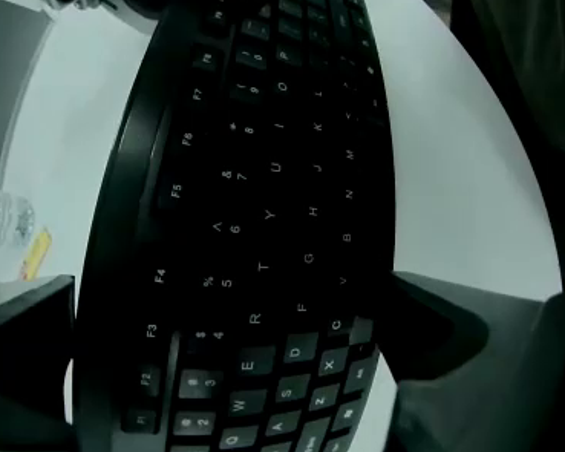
From where this photo was taken, how far away is the spot at pixel 101,112?
=> 17.8 cm, roughly.
What's the spatial distance between the spot at pixel 123,81 and the spot at pixel 434,256?
=> Looks like 32.6 cm.
What is the distance between the camera and the spot at pixel 43,175?
=> Roughly 18.1 cm from the viewpoint.
Estimate, in the real 3D scene, the distance from the spot at pixel 43,175 to the spot at pixel 101,114.
=> The distance is about 11.1 cm.
